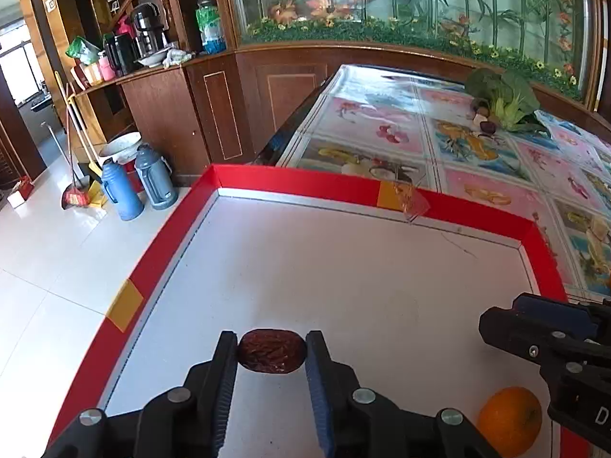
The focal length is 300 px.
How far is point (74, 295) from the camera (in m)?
1.191
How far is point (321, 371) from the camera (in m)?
0.083
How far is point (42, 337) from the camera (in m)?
1.048
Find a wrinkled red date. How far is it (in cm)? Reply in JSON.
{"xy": [276, 352], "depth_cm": 10.7}
